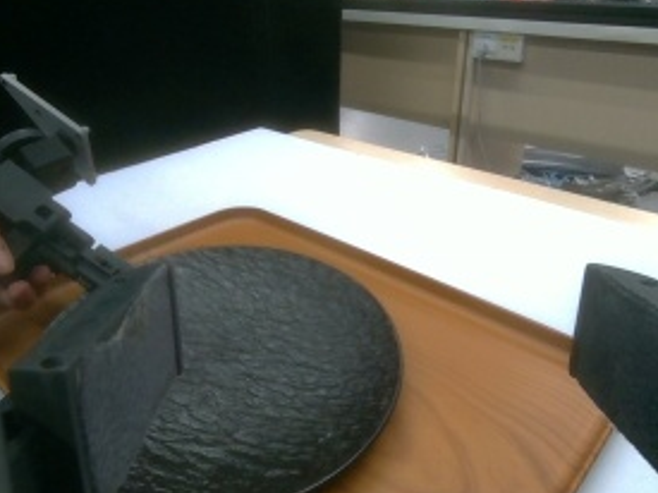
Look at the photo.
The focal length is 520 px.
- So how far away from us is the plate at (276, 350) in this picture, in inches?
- About 12.6 in
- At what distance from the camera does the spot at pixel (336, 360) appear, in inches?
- About 12.1 in
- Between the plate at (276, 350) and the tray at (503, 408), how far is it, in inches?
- About 5.4 in
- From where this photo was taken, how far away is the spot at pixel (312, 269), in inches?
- About 14.9 in
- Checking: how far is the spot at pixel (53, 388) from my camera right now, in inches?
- About 2.4 in
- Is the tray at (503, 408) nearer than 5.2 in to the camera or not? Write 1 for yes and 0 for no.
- 0
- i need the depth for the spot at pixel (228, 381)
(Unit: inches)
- About 11.8 in
